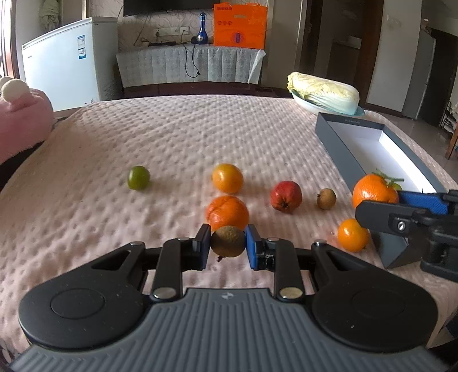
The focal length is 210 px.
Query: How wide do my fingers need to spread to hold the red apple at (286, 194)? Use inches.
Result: 1.3
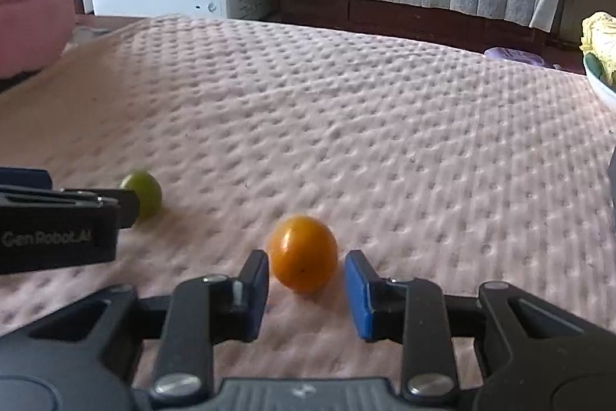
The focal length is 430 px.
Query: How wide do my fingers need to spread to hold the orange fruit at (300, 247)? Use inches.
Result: 1.3
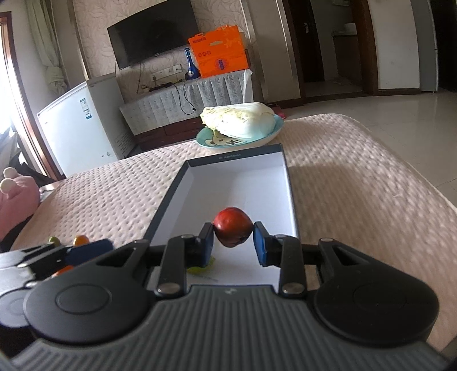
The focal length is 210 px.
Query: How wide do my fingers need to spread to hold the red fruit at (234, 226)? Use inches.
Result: 1.0
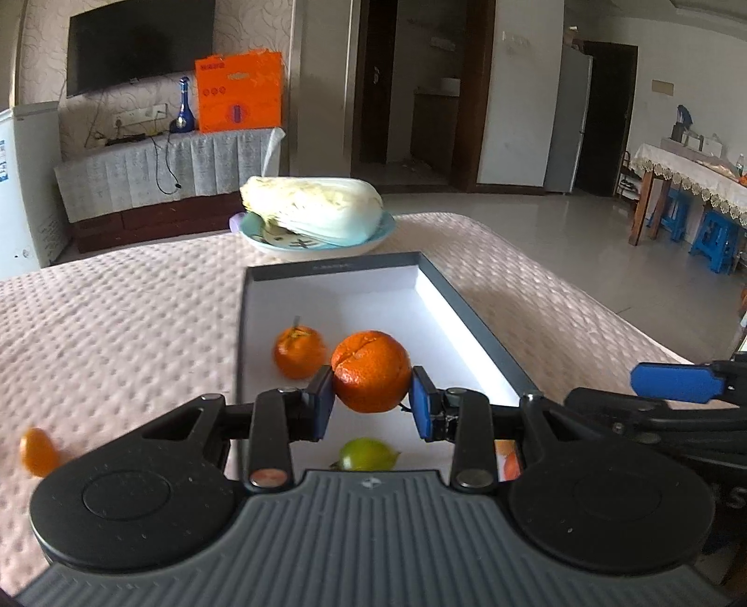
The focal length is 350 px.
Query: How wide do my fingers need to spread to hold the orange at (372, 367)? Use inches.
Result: 1.3
